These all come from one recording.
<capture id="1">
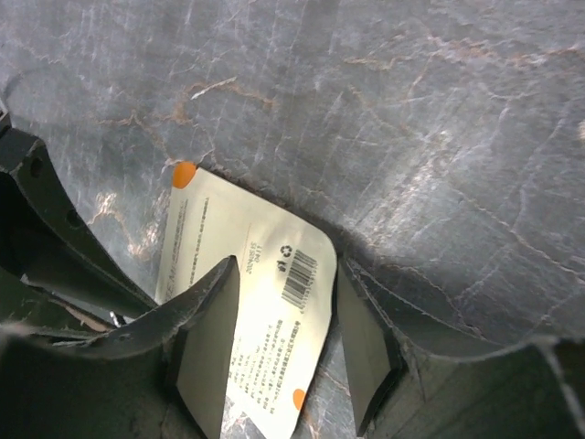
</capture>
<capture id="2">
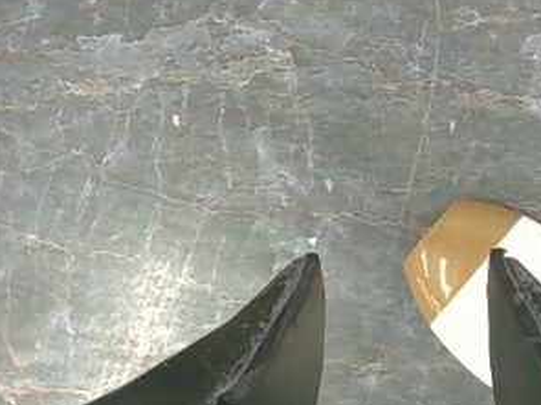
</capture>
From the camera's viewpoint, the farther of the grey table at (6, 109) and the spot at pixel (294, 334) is the grey table at (6, 109).
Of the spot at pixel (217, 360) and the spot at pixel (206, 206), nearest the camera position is the spot at pixel (217, 360).
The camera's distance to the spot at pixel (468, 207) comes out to 0.304 meters.
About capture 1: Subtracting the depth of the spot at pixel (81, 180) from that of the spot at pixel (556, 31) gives -0.178 meters.
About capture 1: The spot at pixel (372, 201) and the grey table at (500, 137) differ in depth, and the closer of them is the grey table at (500, 137).
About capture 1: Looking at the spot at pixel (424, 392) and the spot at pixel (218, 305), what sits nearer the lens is the spot at pixel (424, 392).
